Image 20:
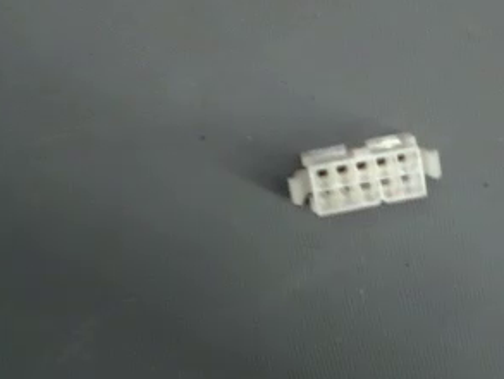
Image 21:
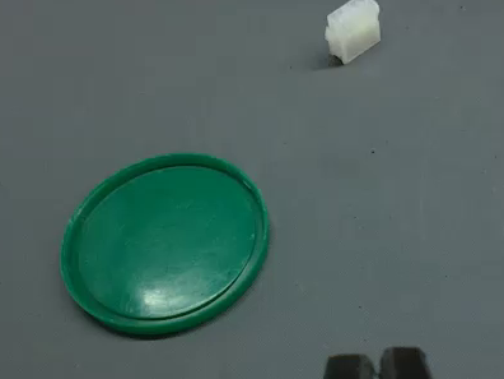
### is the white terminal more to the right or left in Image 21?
right

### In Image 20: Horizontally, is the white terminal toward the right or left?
right

